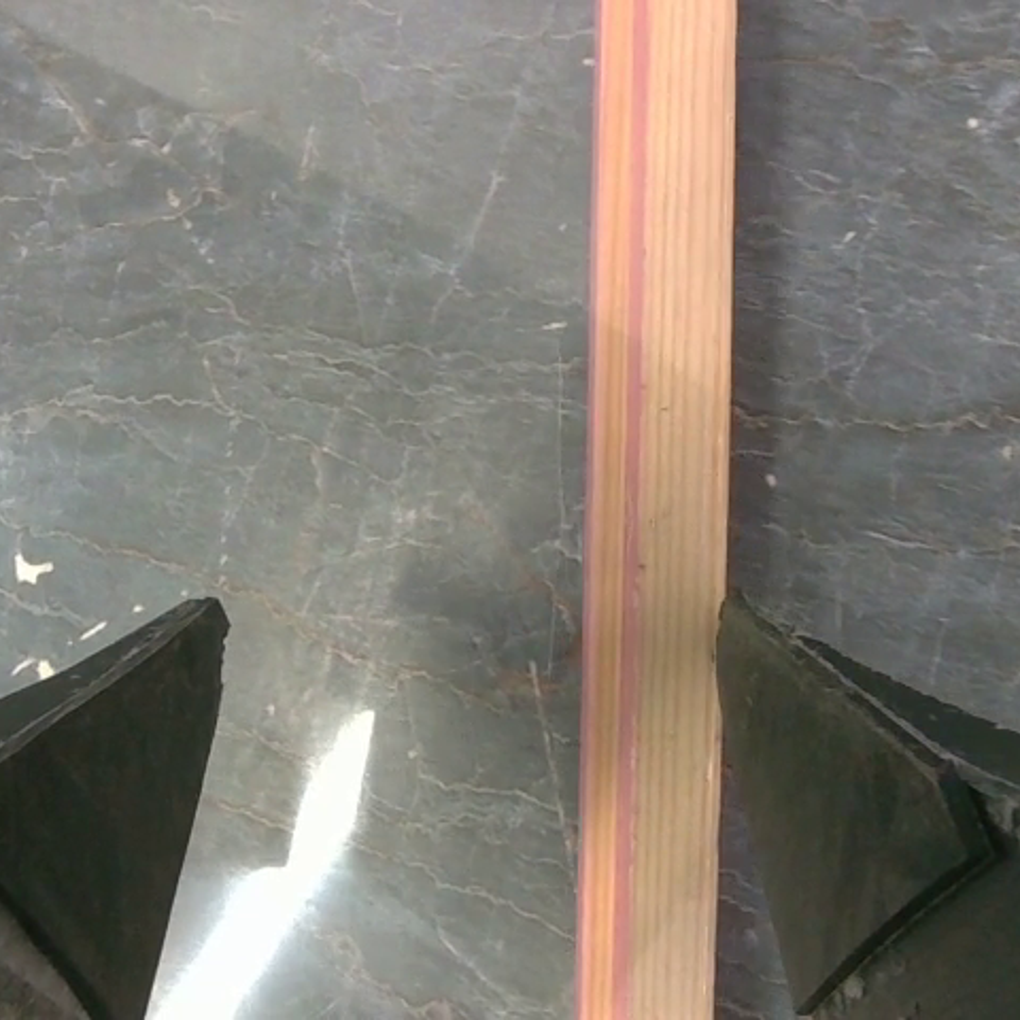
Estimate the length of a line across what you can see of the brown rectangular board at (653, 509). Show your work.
True span ≈ 2.6 cm
Edges: (587, 508), (725, 511)
Apparent span = √((725 − 587)² + (511 − 508)²) = 138 px
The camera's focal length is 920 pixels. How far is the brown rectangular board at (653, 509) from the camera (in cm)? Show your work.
Depth = focal length × true span / apparent span = 920 × 2.6 / 138 = 17.3 cm
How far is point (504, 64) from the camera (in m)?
0.182
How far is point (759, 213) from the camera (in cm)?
16.8
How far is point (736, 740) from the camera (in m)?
0.134
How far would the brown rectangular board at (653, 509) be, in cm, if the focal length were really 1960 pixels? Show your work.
Depth = focal length × true span / apparent span = 1960 × 2.6 / 138 = 36.9 cm
